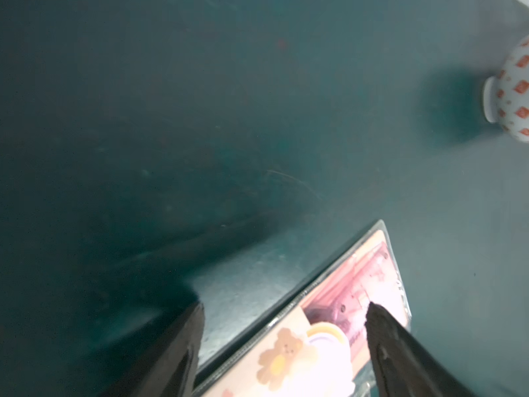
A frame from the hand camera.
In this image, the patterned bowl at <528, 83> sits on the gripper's right.
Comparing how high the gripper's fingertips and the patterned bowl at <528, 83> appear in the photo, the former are lower.
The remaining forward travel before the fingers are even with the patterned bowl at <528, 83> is 16 centimetres.
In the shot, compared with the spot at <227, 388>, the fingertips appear higher.
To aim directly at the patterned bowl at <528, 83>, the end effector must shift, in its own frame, up.
